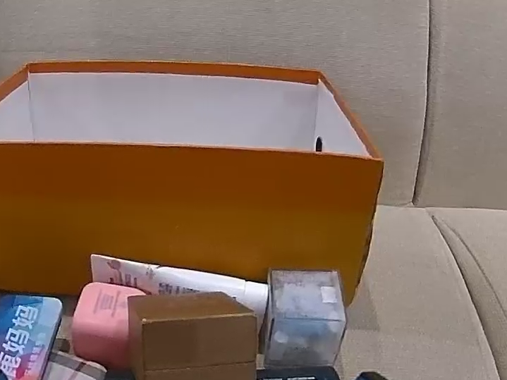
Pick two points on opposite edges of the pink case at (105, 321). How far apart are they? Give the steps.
Physical size: about 4.8 cm
Edges: (95, 361), (116, 285)
Size in the image = sqrt((116 - 95)^2 + (361 - 285)^2) = 79 px
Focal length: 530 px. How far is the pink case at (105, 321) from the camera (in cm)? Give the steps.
Depth = focal length * physical size / size in the image = 530 * 4.8 / 79 = 32.2 cm
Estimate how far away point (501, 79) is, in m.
0.488
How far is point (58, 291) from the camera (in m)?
0.354
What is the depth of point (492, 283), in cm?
40.2
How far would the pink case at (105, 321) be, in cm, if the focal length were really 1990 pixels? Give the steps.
Depth = focal length * physical size / size in the image = 1990 * 4.8 / 79 = 120.9 cm
